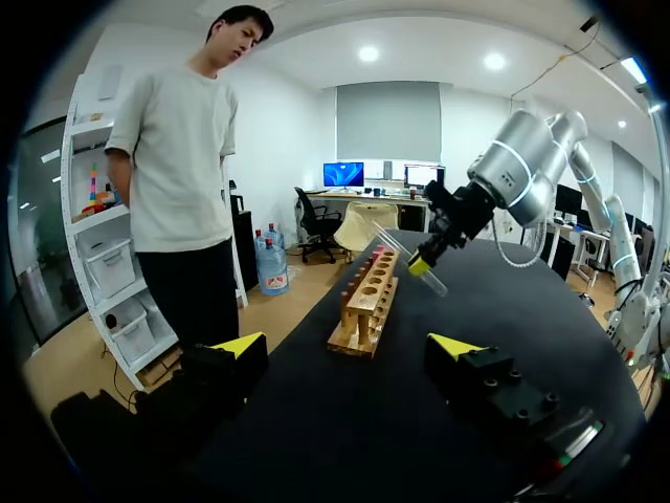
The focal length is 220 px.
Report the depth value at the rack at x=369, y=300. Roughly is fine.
0.28 m
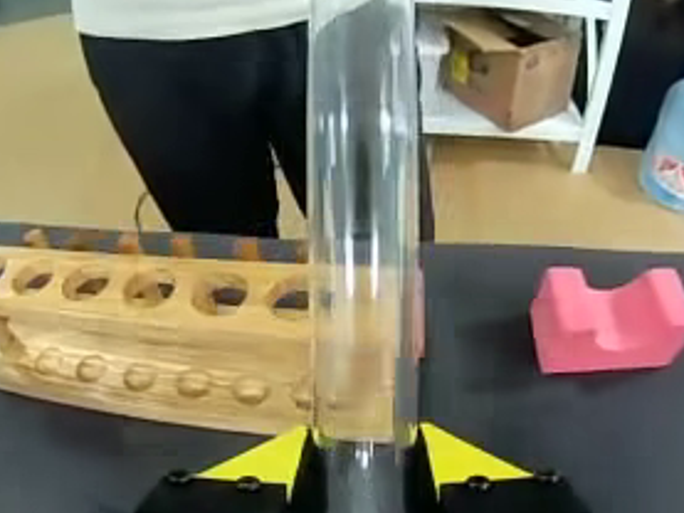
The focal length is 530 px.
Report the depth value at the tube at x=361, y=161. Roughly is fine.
0.10 m
